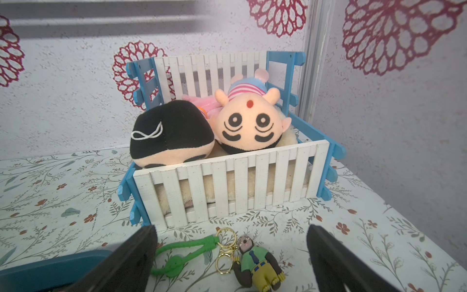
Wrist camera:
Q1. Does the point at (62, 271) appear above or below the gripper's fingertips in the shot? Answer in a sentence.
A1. In the shot, the point at (62, 271) is below the gripper's fingertips.

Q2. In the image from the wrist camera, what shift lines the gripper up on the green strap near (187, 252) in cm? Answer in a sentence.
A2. The end effector points straight at the green strap near (187, 252) after shifting 6.0 cm to the left and 13.2 cm down.

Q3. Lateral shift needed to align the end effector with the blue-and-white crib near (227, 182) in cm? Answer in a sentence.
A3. The left/right displacement of the blue-and-white crib near (227, 182) relative to the tool tip is 0.6 cm to the left.

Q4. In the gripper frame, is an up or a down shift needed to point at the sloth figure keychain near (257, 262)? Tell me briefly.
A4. Move the gripper down.

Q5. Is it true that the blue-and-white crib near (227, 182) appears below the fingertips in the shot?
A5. No.

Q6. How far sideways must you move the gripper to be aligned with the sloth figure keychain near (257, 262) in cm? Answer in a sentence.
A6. To be in line with the sloth figure keychain near (257, 262), the fingertips should slide 2.9 cm to the right.

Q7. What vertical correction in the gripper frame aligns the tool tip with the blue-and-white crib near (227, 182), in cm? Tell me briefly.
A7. The gripper should go 6.5 cm down.

